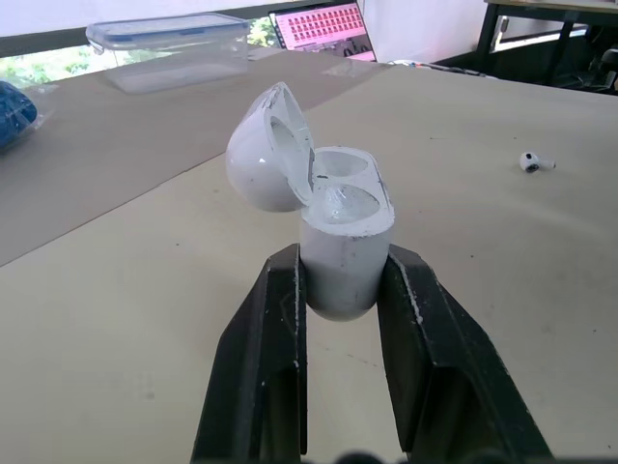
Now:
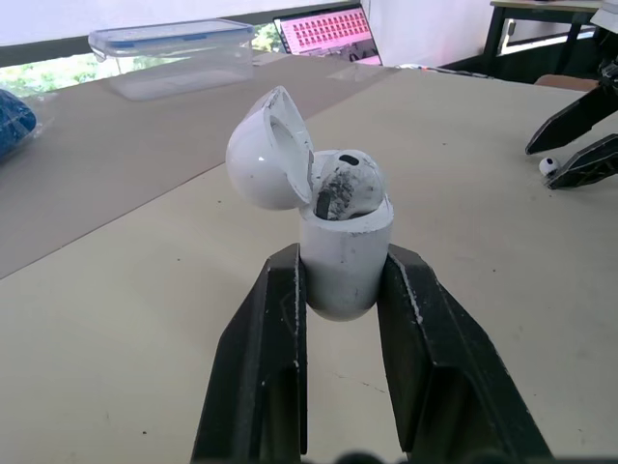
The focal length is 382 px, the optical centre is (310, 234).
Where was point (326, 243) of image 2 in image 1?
moved
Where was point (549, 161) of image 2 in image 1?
[528, 156]
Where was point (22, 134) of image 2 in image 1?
[24, 125]
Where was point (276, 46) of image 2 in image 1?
[271, 39]
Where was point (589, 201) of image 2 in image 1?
[567, 194]
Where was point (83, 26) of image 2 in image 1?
[77, 19]
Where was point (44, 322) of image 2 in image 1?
[54, 302]
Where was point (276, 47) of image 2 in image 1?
[271, 40]
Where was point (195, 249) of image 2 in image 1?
[195, 237]
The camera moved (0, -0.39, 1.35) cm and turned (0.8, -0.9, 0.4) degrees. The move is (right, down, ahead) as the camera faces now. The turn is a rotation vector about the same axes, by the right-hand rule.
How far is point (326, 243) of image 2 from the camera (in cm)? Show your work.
Match in image 1: it moved, so can't triangulate
Estimated depth ≈ 7.5 cm
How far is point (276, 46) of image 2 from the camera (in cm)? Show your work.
Match in image 1: (271, 39)
Lens distortion: small
Corrected for the turn = (271, 39) rotated by (-0.8, 0.9, -0.4) degrees = (276, 46)
Disparity in x = 276 − 276 = 0 px, too small to triangulate
Estimated depth ≈ 101.9 cm
